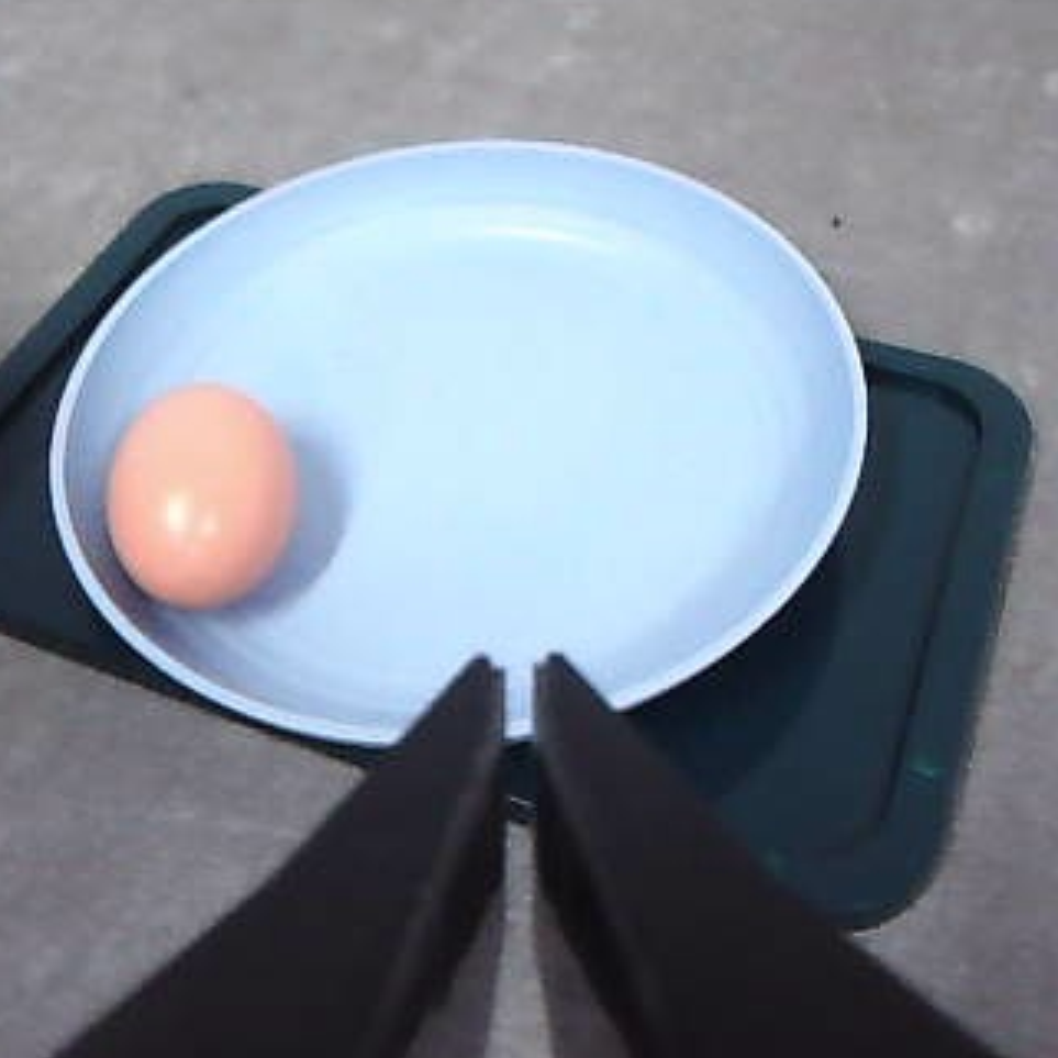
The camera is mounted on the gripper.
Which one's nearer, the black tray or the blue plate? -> black tray
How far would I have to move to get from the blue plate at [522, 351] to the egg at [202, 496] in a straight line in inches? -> 4.2
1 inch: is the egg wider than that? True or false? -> true
